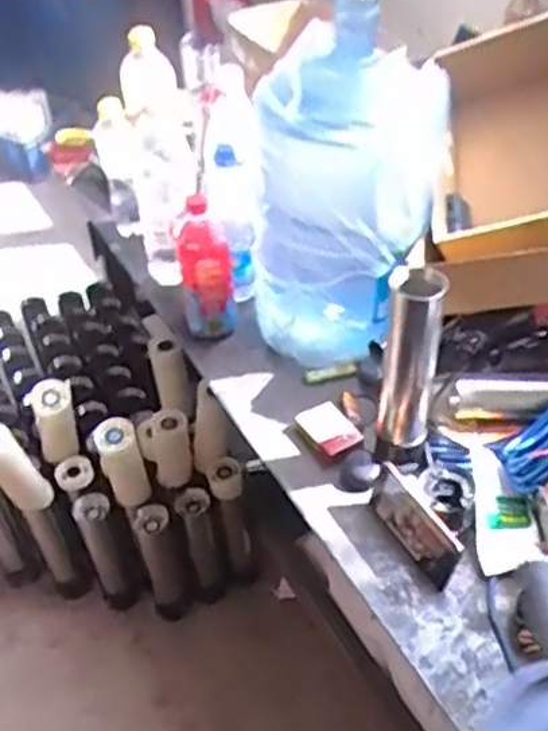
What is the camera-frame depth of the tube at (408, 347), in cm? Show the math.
Edges: (425, 266), (397, 448)
True size across the line of sight ≈ 23.1 cm
Size in the image = √((425 - 397)² + (448 - 266)²) = 184 px
Focal length ≈ 810 px
Distance = focal length × true size / size in the image = 810 × 23.1 / 184 = 101.7 cm
